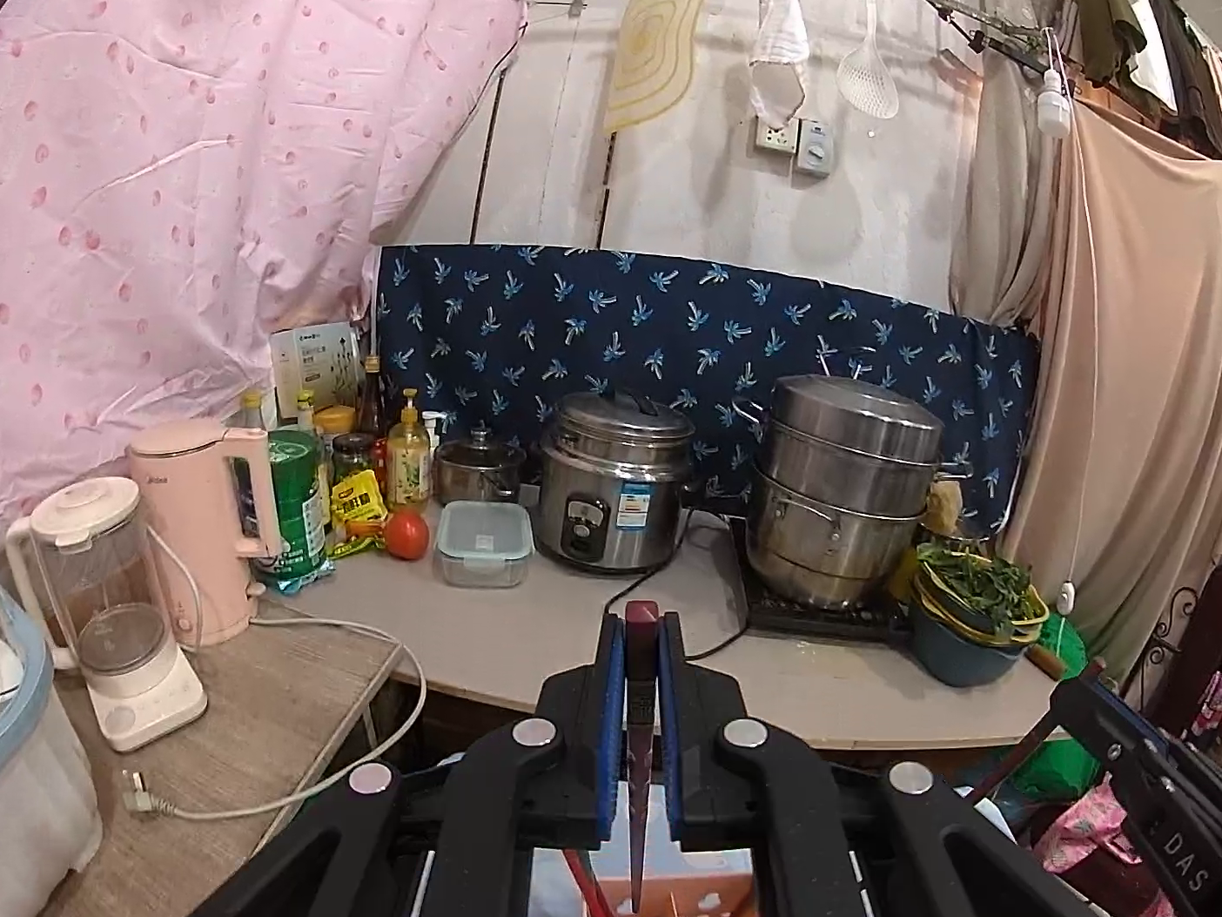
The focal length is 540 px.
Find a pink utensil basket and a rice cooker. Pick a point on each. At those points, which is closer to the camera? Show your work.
Pink utensil basket: pixel (699, 896), depth ≈ 29.7 cm
Rice cooker: pixel (617, 455), depth ≈ 80.8 cm
Compare the depths: 29.7 < 80.8
Closer: pink utensil basket
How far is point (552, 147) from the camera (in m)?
0.995
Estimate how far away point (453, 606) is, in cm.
72.0
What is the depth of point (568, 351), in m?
1.042
